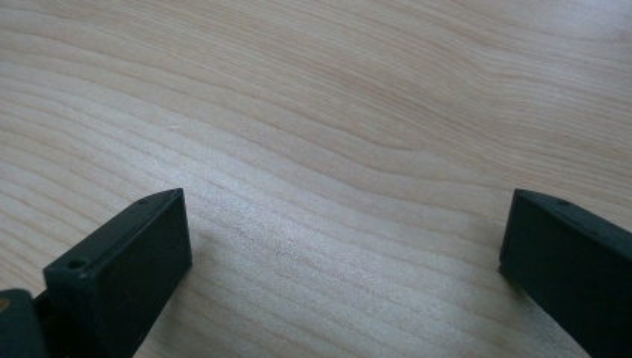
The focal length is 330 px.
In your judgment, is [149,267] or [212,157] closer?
[149,267]

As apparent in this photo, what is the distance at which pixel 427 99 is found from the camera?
13.1cm

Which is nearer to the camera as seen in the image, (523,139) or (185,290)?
(185,290)

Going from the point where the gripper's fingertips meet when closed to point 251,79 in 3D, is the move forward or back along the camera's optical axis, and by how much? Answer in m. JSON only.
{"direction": "forward", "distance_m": 0.024}

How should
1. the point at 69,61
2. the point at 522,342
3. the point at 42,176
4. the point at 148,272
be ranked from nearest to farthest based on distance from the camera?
the point at 148,272
the point at 522,342
the point at 42,176
the point at 69,61

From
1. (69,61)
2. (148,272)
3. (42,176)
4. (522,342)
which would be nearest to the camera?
(148,272)

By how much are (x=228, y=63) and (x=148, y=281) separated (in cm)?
10.2

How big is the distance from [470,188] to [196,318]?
0.327ft

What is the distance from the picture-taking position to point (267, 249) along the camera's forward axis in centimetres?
10.5

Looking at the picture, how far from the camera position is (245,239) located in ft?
0.350

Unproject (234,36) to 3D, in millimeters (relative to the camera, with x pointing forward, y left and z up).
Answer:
(147, 37, 65)

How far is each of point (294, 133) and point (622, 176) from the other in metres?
0.119

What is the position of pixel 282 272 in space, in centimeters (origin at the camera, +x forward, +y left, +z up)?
(10.2, 1.0, -2.9)

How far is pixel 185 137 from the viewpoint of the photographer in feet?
0.407

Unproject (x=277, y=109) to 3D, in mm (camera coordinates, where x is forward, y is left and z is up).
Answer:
(129, 15, 27)

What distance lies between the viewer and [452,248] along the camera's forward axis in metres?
0.105

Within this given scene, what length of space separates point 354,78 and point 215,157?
0.214 ft

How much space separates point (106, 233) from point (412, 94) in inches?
4.53

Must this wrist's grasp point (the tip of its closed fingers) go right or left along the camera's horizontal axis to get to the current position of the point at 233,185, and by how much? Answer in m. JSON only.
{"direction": "left", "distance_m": 0.038}

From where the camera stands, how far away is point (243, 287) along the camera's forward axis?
10.0 cm

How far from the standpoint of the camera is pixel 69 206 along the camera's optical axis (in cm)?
11.2

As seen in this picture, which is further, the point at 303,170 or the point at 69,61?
the point at 69,61

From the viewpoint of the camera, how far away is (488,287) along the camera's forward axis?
0.099 m

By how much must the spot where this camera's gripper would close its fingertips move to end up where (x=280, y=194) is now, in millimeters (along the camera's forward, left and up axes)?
(1, 21, 1)

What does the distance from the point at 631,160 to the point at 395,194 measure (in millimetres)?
89

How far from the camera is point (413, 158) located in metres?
0.119

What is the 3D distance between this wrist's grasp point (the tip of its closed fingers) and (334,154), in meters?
0.018
